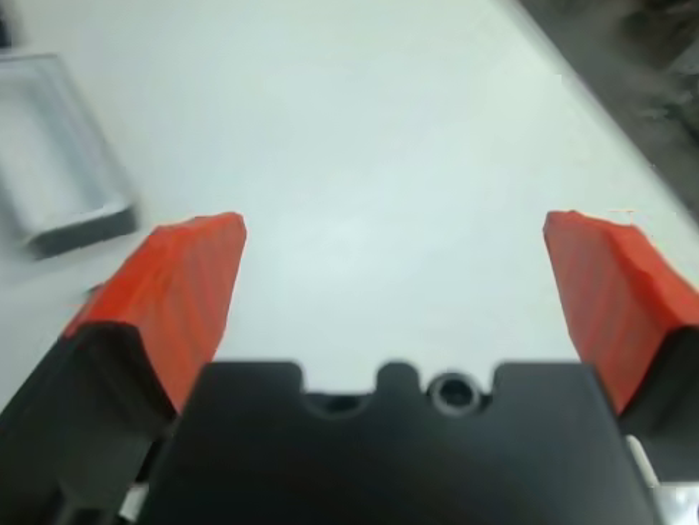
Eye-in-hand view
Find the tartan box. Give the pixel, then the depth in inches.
I don't see any tartan box in this image.
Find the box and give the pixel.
[36, 149]
